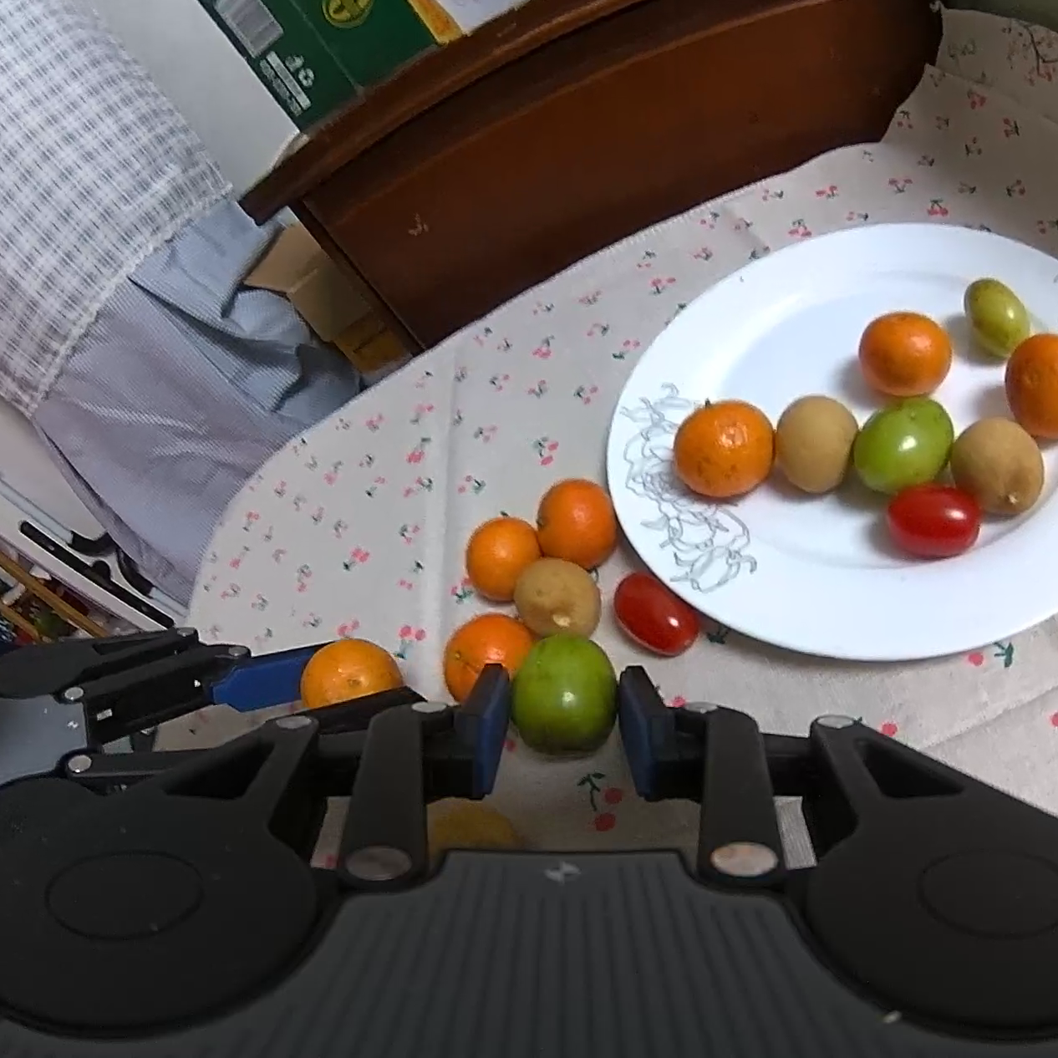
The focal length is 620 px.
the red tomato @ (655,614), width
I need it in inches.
approximately 0.7 in
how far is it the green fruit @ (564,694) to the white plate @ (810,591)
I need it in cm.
approximately 7.5 cm
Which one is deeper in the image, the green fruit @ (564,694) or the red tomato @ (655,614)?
the red tomato
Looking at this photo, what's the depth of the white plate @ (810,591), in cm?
approximately 16.0 cm
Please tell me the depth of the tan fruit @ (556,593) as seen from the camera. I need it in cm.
approximately 19.1 cm
